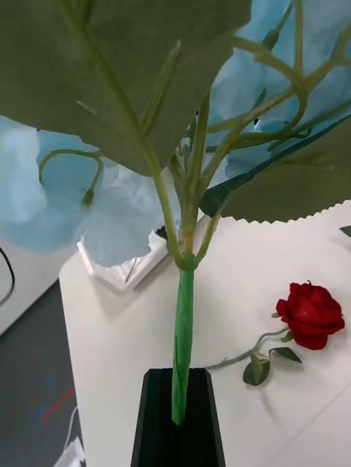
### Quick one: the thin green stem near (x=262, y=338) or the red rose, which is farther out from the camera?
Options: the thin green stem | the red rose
the thin green stem

